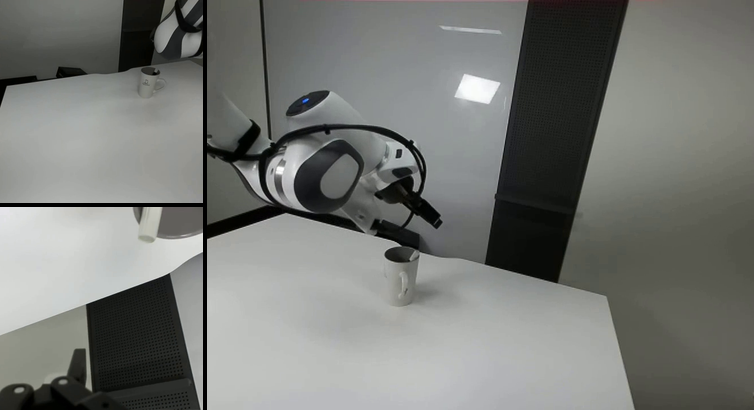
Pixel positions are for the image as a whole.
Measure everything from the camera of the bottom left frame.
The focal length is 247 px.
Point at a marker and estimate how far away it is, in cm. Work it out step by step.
Position in the image: (150, 224)
Opposite edges: (139, 221), (159, 225)
Size in the image = sqrt((159 - 139)**2 + (225 - 221)**2) = 20 px
Real size ~ 1.4 cm
Depth = focal length * real size / size in the image = 247 * 1.4 / 20 = 17.3 cm
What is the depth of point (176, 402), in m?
0.676
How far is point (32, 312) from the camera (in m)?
0.595
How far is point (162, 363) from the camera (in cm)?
72.4
